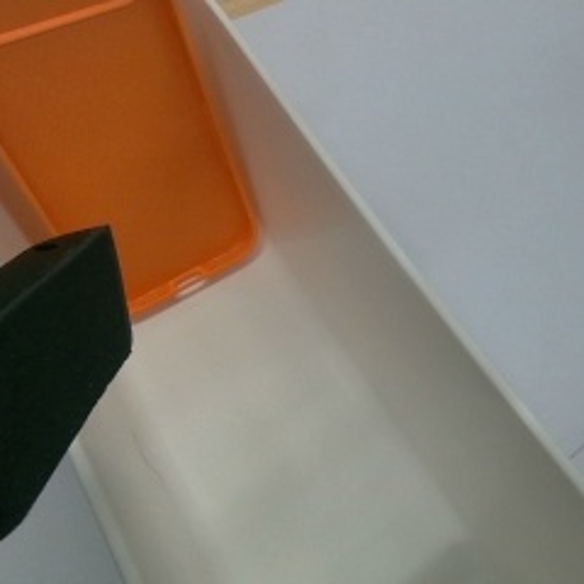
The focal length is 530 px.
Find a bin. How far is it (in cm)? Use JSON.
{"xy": [322, 463], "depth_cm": 20.7}
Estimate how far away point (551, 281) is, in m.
0.259
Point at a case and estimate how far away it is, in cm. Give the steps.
Pixel: (115, 135)
Edges: (8, 169), (197, 53)
Span in the image = sqrt((197 - 8)^2 + (169 - 53)^2) = 222 px
Real span: about 7.6 cm
Distance from the camera = focal length * real span / span in the image = 530 * 7.6 / 222 = 18.1 cm
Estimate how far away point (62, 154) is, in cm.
18.5
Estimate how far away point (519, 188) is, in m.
0.282
